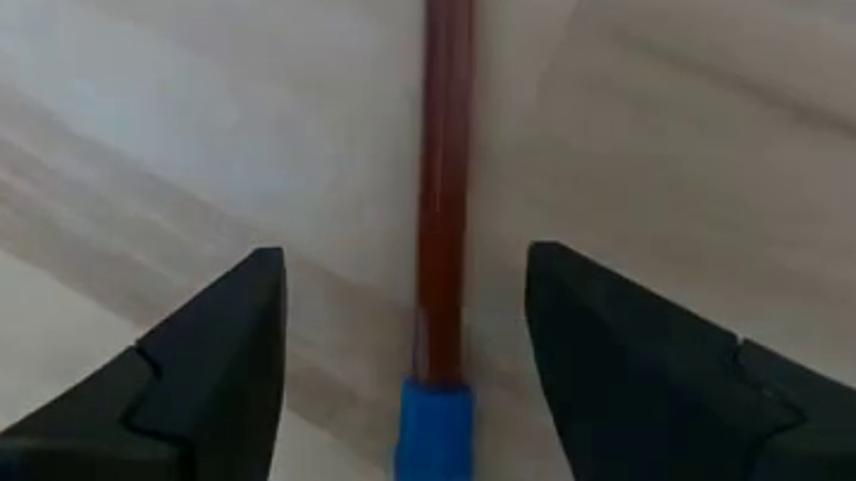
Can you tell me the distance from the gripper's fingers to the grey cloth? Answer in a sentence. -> The camera can't see the grey cloth from here.
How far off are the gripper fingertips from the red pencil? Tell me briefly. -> 0.035 m from the fingertips.
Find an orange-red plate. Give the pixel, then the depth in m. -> I can't answer that: there isn't an orange-red plate in the photo.
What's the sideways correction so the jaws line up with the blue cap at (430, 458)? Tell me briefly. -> Best guess: 0.005 m to the right.
